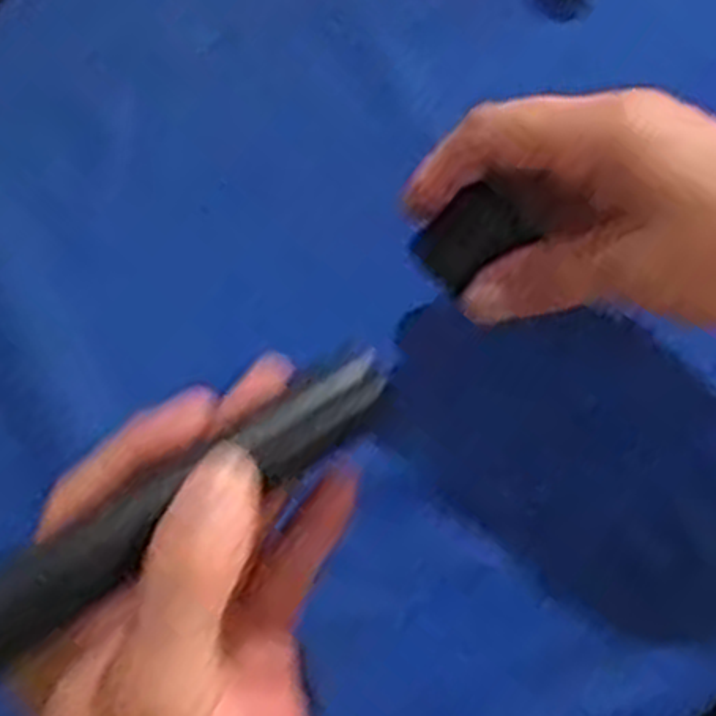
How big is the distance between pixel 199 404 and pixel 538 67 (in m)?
0.237

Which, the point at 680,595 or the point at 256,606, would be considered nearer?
the point at 256,606

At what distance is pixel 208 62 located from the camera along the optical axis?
528 mm

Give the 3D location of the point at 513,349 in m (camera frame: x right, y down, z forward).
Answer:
(0.058, -0.003, 0.462)

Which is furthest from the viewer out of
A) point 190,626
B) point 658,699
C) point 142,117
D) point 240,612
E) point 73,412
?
point 142,117

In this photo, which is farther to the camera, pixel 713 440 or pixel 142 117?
pixel 142 117

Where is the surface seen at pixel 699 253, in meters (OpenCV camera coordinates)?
(0.104, -0.032, 0.374)

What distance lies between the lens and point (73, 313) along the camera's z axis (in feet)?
1.584

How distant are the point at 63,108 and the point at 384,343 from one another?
0.174 metres

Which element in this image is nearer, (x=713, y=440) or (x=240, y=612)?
(x=240, y=612)

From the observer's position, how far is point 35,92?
0.525m

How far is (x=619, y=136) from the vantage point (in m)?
0.381

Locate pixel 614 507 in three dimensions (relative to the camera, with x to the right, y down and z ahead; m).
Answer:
(0.091, 0.053, 0.444)

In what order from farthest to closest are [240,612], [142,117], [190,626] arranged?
[142,117] → [240,612] → [190,626]

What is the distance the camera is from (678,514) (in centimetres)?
44.0

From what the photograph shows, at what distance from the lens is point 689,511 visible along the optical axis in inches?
17.30

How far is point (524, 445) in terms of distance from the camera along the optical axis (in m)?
0.453

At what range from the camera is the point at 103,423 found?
1.516ft

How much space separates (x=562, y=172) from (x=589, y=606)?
5.95 inches

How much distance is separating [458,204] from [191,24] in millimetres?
183

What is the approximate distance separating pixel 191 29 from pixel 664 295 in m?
0.255

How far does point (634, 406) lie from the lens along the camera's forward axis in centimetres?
45.0

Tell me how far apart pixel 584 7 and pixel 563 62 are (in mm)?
26
